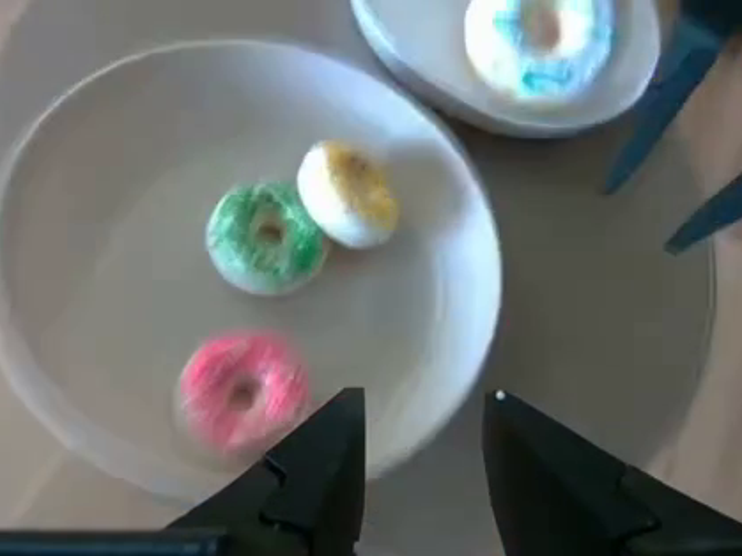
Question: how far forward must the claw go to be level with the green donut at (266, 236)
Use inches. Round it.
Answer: Approx. 5 in.

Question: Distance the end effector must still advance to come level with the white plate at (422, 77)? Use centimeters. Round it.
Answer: Estimated 22 cm.

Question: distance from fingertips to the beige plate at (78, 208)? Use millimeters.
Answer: Distance is 189 mm.

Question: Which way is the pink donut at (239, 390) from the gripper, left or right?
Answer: Pretty sure it's left.

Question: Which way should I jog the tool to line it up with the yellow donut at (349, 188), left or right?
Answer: That's left.

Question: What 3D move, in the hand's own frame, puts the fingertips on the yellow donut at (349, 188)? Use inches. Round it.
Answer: Move the gripper 1 in to the left, 1 in up and 6 in forward.

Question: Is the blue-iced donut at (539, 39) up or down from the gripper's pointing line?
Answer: The gripper should go up.

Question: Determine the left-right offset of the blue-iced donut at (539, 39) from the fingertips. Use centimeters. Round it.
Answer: Something like 7 cm to the right.

